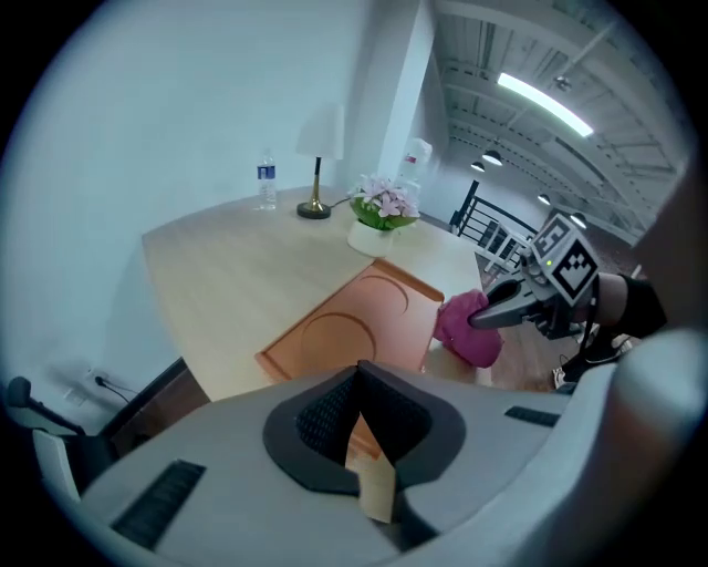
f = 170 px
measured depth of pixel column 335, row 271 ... 14.5 inches
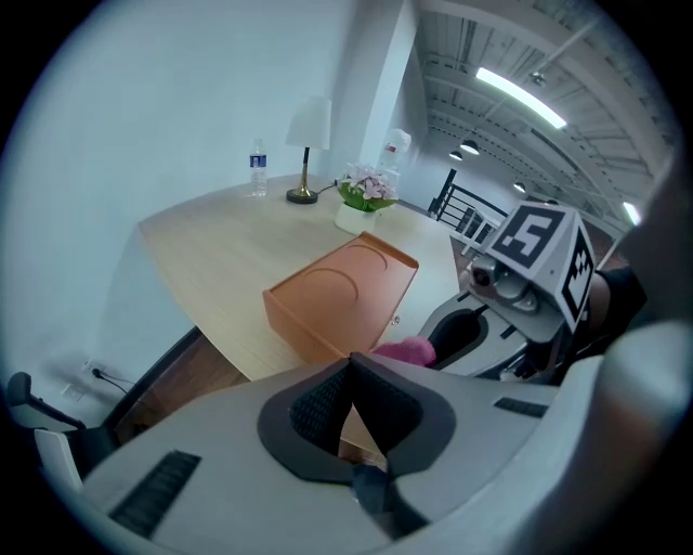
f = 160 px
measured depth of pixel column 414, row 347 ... 4.9 inches
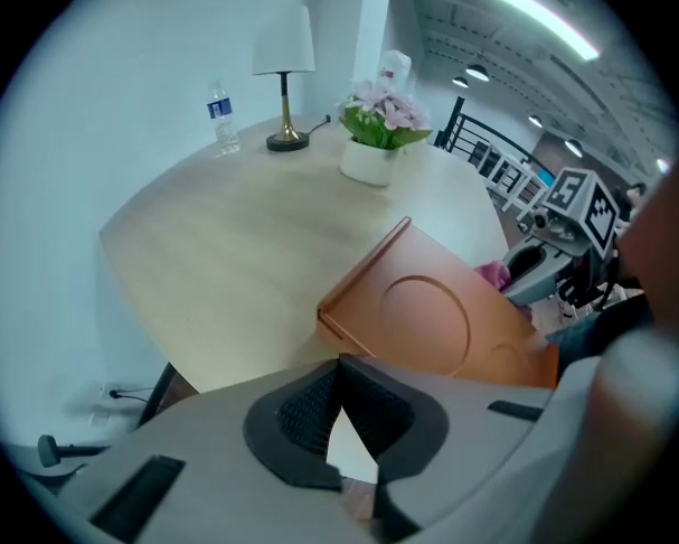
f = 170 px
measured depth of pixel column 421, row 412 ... 1.7 inches
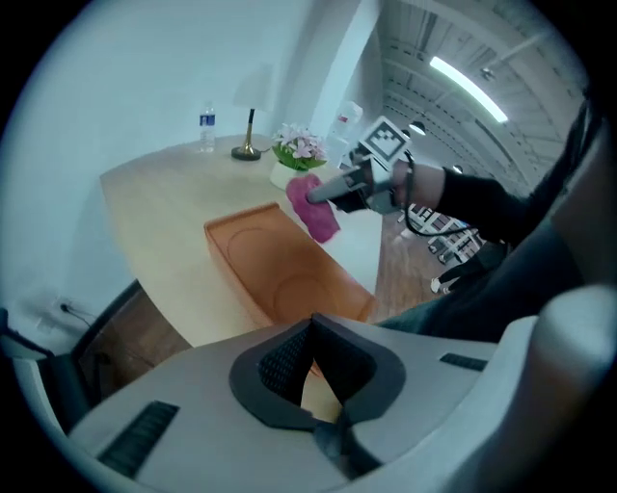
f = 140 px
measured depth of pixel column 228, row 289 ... 8.1 inches
